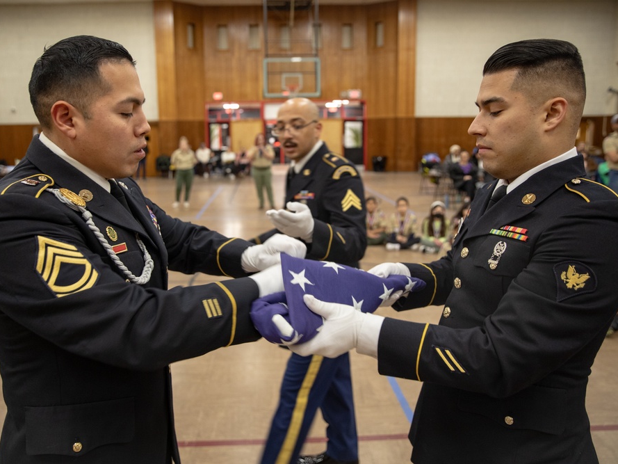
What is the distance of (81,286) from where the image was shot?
1.38 meters

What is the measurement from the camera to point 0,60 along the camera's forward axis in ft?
67.7

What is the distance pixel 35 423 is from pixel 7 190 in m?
0.67

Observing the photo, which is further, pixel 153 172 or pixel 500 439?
pixel 153 172

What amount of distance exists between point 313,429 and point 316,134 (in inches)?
81.4

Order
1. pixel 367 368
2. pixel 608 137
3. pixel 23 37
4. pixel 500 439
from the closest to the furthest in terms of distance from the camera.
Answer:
pixel 500 439 < pixel 367 368 < pixel 608 137 < pixel 23 37

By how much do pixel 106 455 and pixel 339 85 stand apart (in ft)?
75.5

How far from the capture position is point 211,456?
3218 millimetres

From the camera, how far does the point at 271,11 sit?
21.8 m

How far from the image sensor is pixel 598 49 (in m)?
21.2

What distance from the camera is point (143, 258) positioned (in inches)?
68.4

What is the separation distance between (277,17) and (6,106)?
11.8 m

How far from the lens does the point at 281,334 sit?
1.50 metres

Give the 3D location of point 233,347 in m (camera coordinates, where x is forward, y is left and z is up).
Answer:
(4.96, 0.72, -1.09)

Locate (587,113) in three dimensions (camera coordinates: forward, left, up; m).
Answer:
(21.99, -11.53, 4.89)

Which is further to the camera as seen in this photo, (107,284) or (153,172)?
(153,172)

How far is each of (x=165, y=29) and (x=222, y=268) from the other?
2088 cm

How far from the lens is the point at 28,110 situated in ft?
69.6

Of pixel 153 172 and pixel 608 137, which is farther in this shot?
pixel 153 172

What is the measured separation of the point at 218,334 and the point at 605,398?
3.59m

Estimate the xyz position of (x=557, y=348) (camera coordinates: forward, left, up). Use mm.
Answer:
(1440, -673, -315)

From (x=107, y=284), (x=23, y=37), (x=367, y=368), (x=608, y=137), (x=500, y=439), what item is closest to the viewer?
(x=107, y=284)

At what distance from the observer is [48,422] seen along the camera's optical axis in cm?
150
